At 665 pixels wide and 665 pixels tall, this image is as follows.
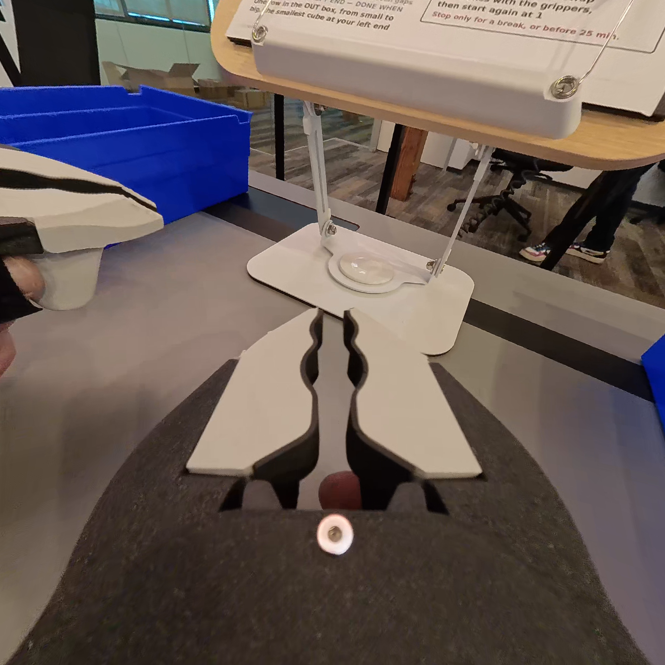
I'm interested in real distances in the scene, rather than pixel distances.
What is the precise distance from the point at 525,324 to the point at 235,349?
286 millimetres

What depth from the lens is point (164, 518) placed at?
0.054 metres

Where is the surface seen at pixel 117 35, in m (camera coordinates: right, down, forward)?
(-2.556, -3.532, 3.491)

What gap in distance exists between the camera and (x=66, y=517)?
14.2cm

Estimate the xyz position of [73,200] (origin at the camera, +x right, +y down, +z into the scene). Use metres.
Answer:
(-0.113, -0.058, 0.127)

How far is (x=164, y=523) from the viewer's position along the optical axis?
53 millimetres

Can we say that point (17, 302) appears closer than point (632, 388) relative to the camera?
Yes

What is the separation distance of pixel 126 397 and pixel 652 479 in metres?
0.354

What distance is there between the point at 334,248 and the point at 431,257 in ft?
0.431

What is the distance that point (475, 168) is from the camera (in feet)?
11.887

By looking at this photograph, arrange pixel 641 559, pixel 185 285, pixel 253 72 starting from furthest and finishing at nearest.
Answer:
pixel 185 285
pixel 253 72
pixel 641 559

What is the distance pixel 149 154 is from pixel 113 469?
0.992 feet

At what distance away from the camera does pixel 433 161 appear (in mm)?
3453

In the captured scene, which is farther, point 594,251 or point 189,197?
point 594,251

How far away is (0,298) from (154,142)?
0.256 meters

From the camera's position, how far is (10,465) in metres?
0.155

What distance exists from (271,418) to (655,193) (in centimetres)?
479.0

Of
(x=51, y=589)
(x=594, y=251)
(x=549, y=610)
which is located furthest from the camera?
(x=594, y=251)

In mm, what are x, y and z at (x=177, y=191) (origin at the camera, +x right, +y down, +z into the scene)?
(-187, -169, 349)

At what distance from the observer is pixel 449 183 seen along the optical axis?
305.7cm

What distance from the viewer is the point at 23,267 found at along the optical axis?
0.121 meters

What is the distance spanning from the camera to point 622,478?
0.623 ft

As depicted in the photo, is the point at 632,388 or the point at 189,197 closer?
the point at 632,388
